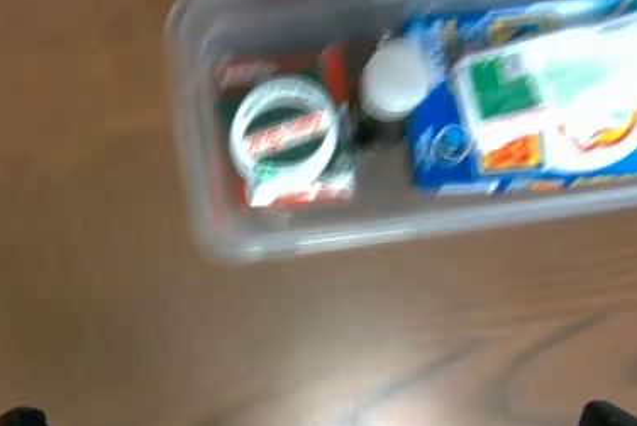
Give me the width of the white cap, please.
1. 2.9 centimeters
2. 24.3 centimeters
3. 12.0 centimeters
4. 5.9 centimeters
Answer: 1
Which is nearer to us in this shot, the white cap or the blue carton?
1. the blue carton
2. the white cap
Answer: 2
